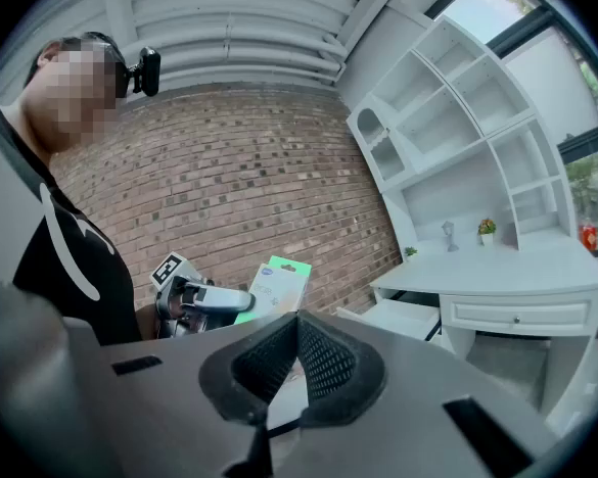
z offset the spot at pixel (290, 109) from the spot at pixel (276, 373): 93 cm
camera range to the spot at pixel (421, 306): 59 cm
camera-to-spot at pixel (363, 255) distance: 99 cm
